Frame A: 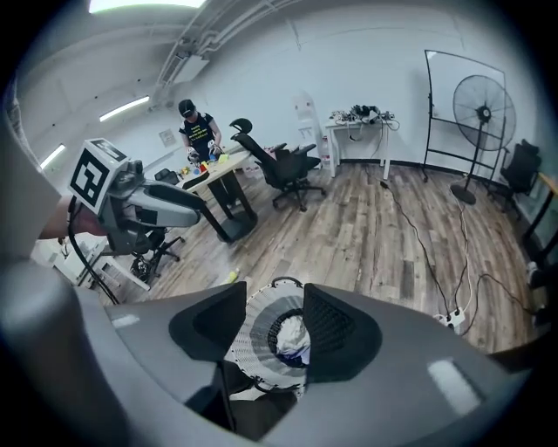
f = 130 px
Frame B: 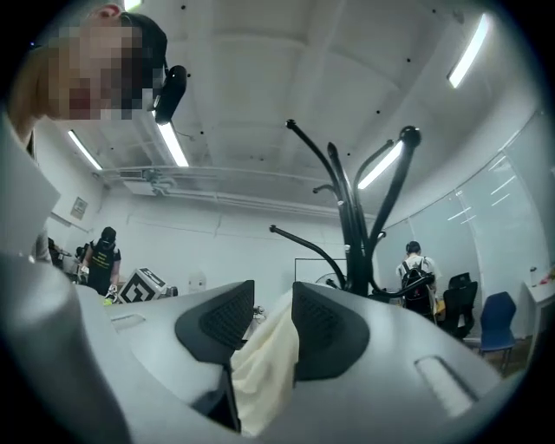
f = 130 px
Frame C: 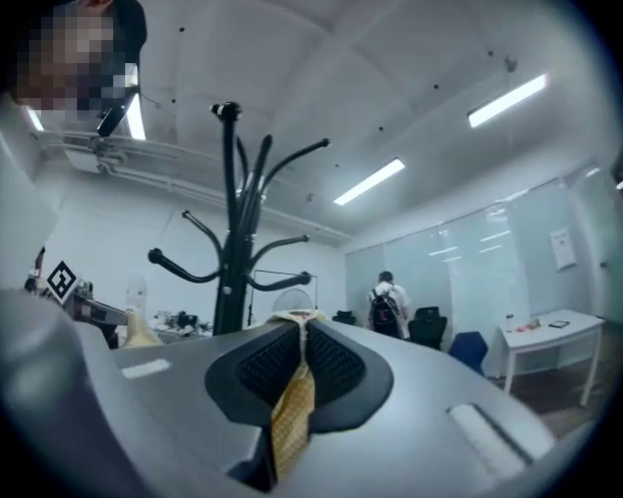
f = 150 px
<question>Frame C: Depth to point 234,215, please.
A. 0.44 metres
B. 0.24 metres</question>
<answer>B. 0.24 metres</answer>
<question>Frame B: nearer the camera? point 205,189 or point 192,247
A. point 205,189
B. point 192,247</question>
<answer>B. point 192,247</answer>
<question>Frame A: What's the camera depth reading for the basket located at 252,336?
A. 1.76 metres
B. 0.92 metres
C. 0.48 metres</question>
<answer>C. 0.48 metres</answer>
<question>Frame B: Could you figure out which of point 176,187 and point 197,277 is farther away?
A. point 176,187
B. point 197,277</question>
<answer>A. point 176,187</answer>
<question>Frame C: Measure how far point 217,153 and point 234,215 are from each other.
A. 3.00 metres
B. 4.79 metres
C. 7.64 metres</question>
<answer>A. 3.00 metres</answer>
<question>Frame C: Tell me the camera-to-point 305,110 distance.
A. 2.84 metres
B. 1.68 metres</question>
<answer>B. 1.68 metres</answer>
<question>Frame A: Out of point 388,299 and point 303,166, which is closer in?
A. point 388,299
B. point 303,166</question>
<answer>A. point 388,299</answer>
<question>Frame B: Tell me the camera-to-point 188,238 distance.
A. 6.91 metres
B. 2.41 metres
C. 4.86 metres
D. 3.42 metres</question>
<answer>B. 2.41 metres</answer>
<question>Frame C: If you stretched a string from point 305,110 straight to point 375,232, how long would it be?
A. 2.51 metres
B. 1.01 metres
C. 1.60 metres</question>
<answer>A. 2.51 metres</answer>
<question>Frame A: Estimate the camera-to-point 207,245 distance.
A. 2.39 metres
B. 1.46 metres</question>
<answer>B. 1.46 metres</answer>
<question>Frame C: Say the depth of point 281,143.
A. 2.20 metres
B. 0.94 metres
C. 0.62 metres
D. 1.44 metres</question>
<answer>A. 2.20 metres</answer>
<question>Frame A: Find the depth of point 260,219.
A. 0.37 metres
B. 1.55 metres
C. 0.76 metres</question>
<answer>B. 1.55 metres</answer>
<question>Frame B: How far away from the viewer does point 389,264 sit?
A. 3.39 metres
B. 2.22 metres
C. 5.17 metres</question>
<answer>B. 2.22 metres</answer>
